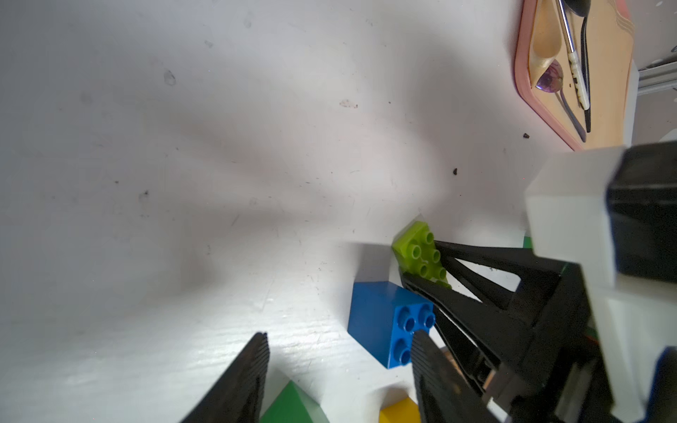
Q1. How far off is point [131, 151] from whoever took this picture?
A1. I'd estimate 9.6 cm.

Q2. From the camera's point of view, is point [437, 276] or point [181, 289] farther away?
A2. Point [437, 276] is further away.

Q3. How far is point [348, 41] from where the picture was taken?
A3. 14.4 cm from the camera.

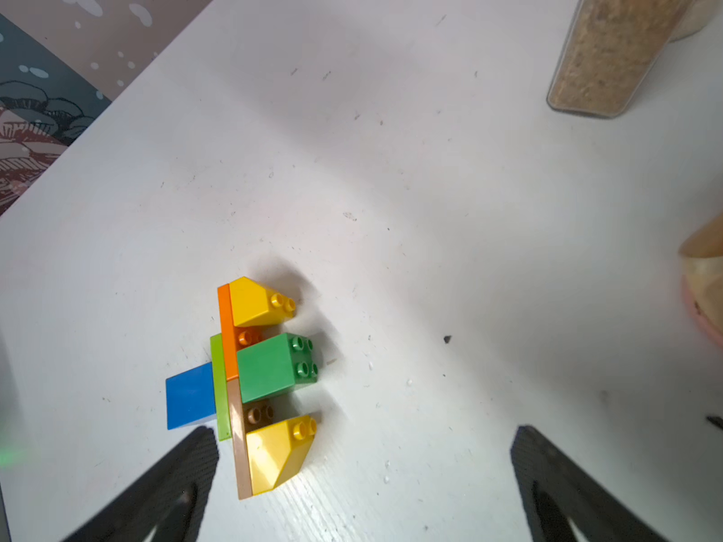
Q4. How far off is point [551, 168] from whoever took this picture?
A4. I'd estimate 21.3 cm.

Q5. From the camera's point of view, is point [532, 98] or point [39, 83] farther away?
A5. Point [39, 83] is further away.

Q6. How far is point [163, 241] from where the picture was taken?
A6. 29.3 cm from the camera.

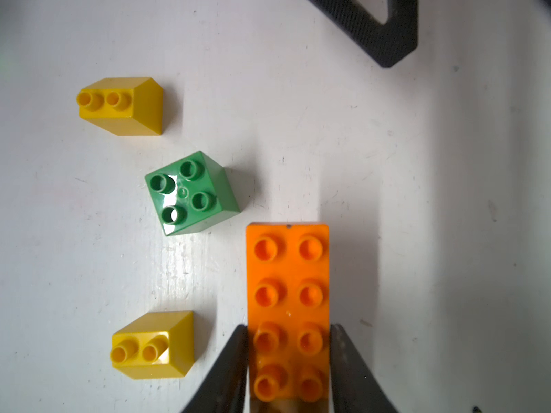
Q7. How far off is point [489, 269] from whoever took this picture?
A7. I'd estimate 14.1 cm.

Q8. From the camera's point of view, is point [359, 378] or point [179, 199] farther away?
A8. Point [179, 199] is further away.

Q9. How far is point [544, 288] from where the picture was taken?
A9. 13.7 cm from the camera.

